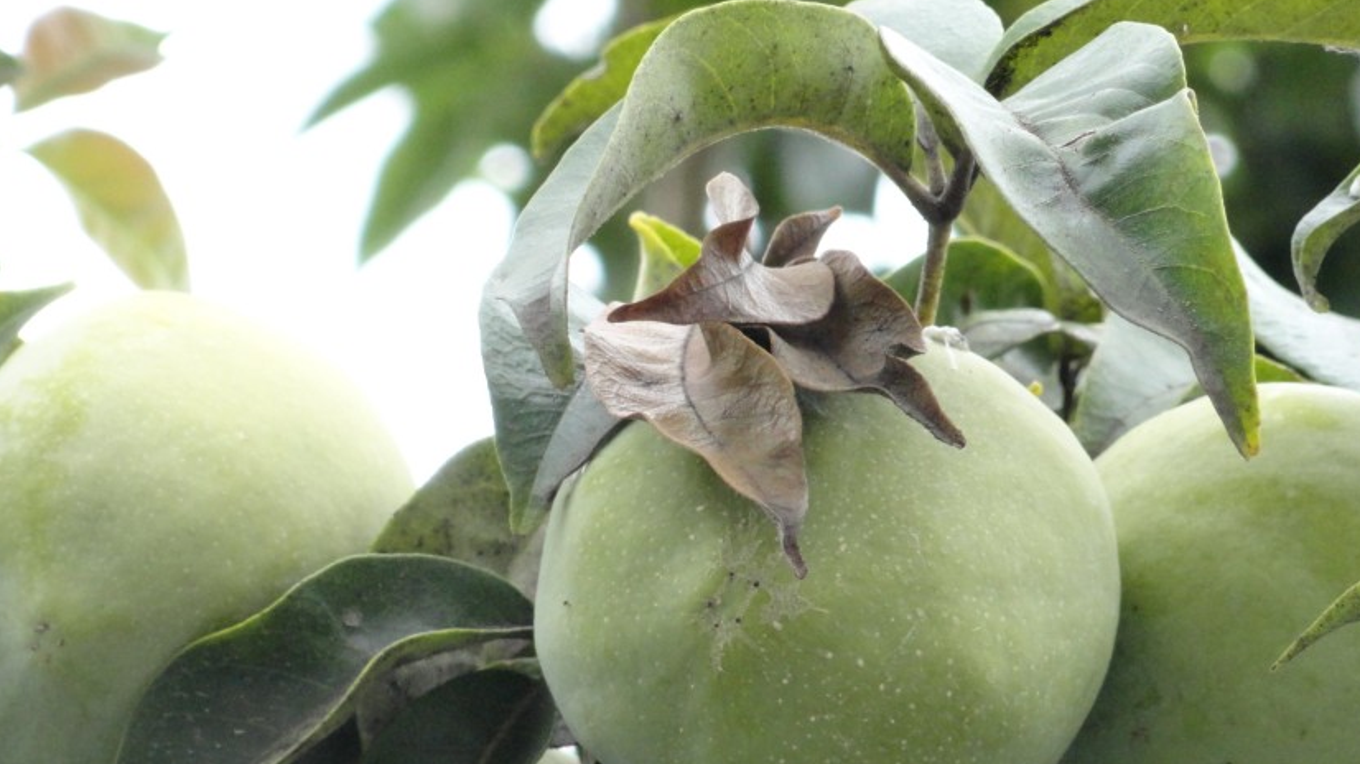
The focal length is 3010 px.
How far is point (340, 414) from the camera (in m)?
0.449
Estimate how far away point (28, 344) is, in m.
0.445
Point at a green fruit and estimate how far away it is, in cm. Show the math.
Pixel: (843, 646)
Endpoints: (550, 685), (1117, 568)
Size in pixels = √((1117 − 550)² + (685 − 568)²) = 579 px
True size ≈ 7.1 cm
Distance = focal length × true size ÷ size in pixels = 3010 × 7.1 ÷ 579 = 36.9 cm
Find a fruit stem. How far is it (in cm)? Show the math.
Pixel: (934, 270)
Endpoints: (922, 326), (942, 221)
Size in pixels = √((942 − 922)² + (326 − 221)²) = 107 px
True size ≈ 1.4 cm
Distance = focal length × true size ÷ size in pixels = 3010 × 1.4 ÷ 107 = 39.4 cm
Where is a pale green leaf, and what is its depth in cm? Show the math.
Pixel: (1117, 193)
Endpoints: (894, 35), (1255, 450)
Size in pixels = √((1255 − 894)² + (450 − 35)²) = 550 px
True size ≈ 6.4 cm
Distance = focal length × true size ÷ size in pixels = 3010 × 6.4 ÷ 550 = 35.0 cm
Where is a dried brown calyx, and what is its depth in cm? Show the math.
Pixel: (759, 351)
Endpoints: (588, 363), (921, 341)
Size in pixels = √((921 − 588)² + (363 − 341)²) = 334 px
True size ≈ 4.1 cm
Distance = focal length × true size ÷ size in pixels = 3010 × 4.1 ÷ 334 = 36.9 cm
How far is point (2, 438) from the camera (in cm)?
42.7
